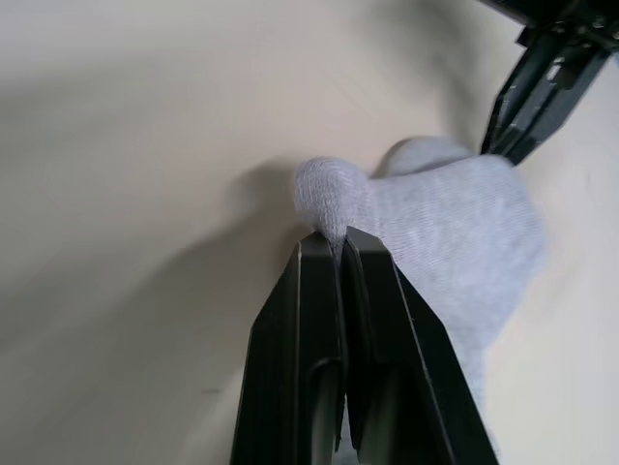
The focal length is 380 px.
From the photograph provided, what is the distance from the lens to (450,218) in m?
0.137

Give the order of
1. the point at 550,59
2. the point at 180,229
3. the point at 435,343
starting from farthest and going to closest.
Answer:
the point at 550,59, the point at 180,229, the point at 435,343

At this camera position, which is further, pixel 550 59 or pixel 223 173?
pixel 550 59

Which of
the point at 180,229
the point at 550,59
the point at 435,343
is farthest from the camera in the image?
the point at 550,59

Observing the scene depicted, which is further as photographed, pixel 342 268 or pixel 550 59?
pixel 550 59

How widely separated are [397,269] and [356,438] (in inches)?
1.24

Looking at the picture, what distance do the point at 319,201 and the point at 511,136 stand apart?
132 mm

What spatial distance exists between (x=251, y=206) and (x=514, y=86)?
0.139m

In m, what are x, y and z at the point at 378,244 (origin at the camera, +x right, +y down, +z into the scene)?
(0.015, 0.003, 0.081)

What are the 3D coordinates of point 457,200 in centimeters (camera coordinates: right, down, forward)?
(5.6, -1.1, 14.1)

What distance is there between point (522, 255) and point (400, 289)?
0.107m

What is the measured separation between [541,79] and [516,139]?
0.093 ft

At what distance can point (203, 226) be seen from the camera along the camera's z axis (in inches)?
4.47

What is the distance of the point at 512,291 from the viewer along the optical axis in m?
0.147

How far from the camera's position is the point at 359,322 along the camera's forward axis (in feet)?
0.214

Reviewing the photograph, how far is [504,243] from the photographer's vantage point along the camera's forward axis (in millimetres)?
146

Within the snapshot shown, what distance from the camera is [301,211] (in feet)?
0.315

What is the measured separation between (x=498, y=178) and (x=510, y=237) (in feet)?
0.081

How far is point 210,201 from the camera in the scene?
0.117 m

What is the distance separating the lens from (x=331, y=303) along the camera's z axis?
0.212 ft

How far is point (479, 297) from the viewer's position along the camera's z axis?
0.461 ft

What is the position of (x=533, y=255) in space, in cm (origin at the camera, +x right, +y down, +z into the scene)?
(9.3, 1.0, 15.5)
